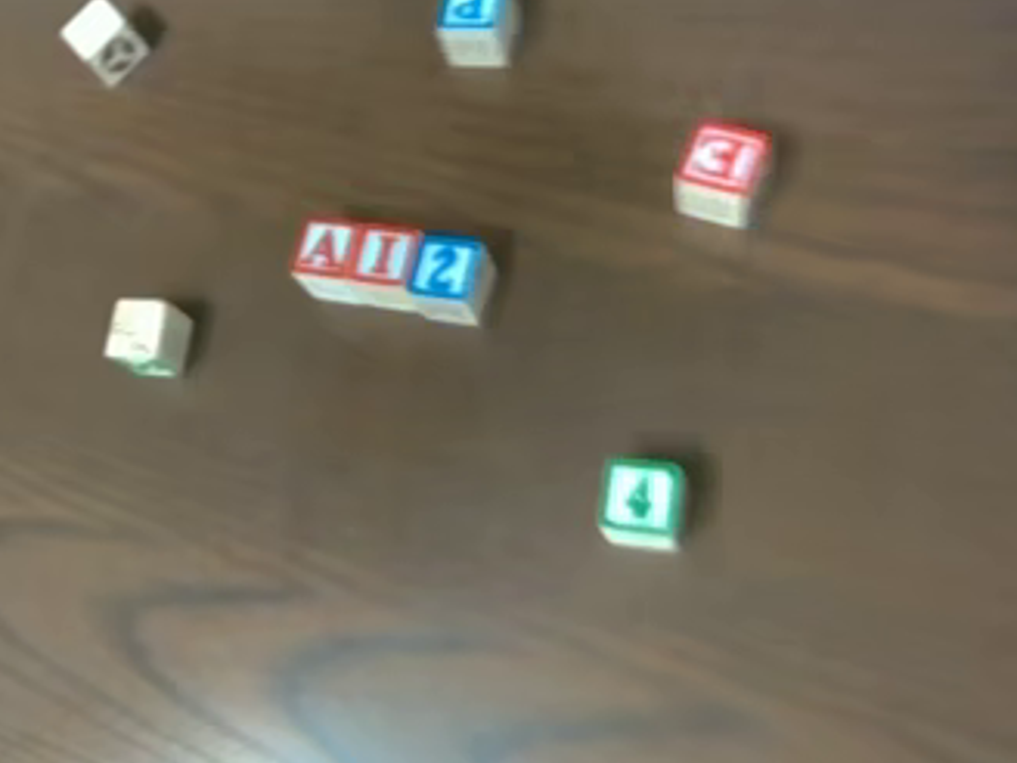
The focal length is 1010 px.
With image rows numbered from the top starting at zero, is the row number of the blue-faced cube @ (454, 271) larger than that of the green-faced cube @ (640, 519)?
Answer: no
In a left-right flipped copy of this picture, which side would the blue-faced cube @ (454, 271) be on relative to the green-faced cube @ (640, 519), left or right?
Answer: right
If the blue-faced cube @ (454, 271) and the green-faced cube @ (640, 519) swapped places, on which side of the blue-faced cube @ (454, 271) would the green-faced cube @ (640, 519) then be in the image, right or left?
Answer: left
